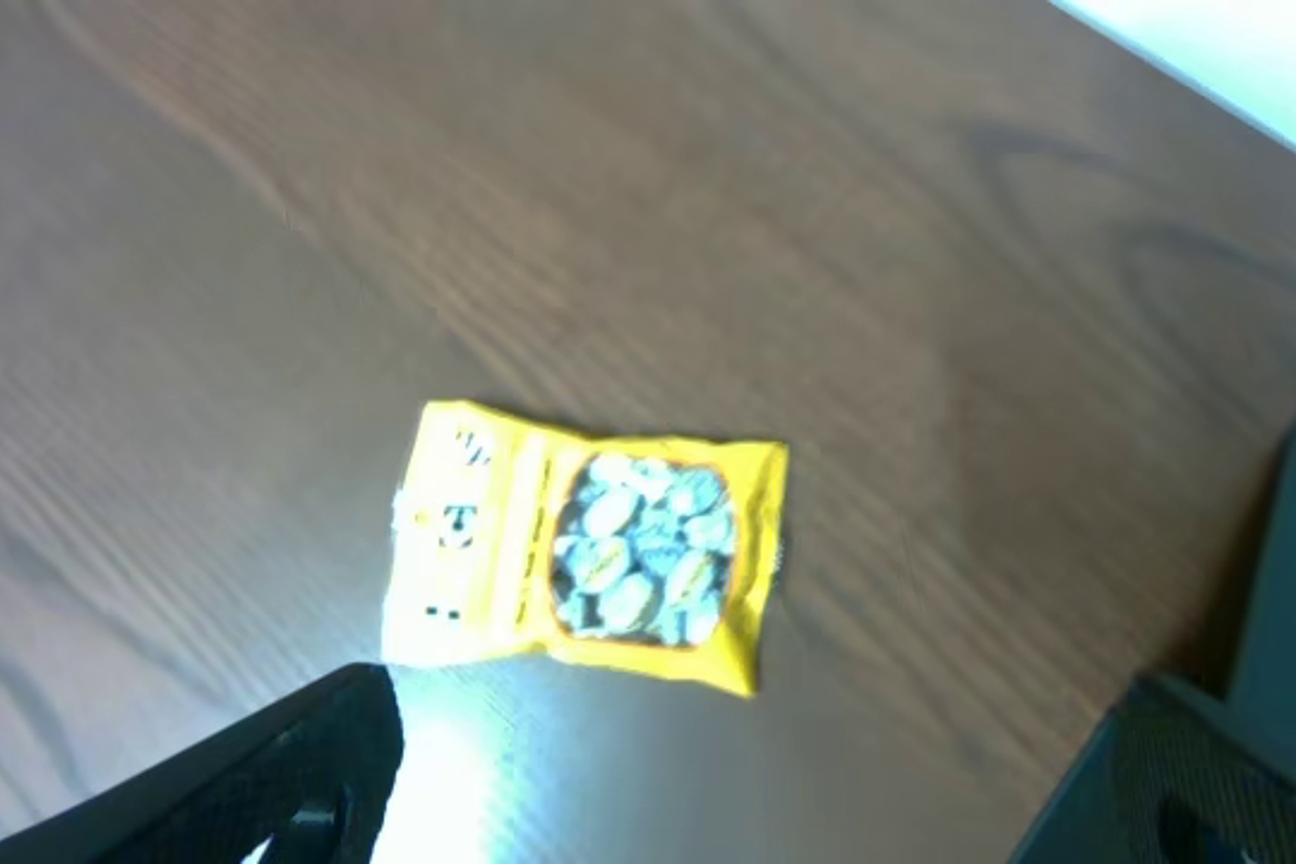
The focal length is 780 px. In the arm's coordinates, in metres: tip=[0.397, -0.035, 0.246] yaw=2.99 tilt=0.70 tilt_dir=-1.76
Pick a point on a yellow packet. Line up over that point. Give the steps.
Yellow packet: pixel (586, 548)
Spot straight below the gripper: (729, 648)
Error right in the picture ~ -0.061 m
Error up in the picture ~ 0.041 m
Picture right, in the arm's axes = (cos(yaw), sin(yaw)) = (cos(2.99), sin(2.99)) = (-0.989, 0.151)
Picture up, in the arm's axes = (-sin(yaw), cos(yaw)) = (-0.151, -0.989)
Move = error right * picture right + error up * picture up = -0.061 * (-0.989, 0.151) + 0.041 * (-0.151, -0.989) = (0.054, -0.050) m
Target = tip + move = (0.397, -0.035) + (0.054, -0.050) = (0.451, -0.085) m
Distance to move = sqrt(0.054**2 + (-0.050)**2) = 0.074 m
Lined up to begin with (within 0.02 m)? 0.074 >= 0.02, so no
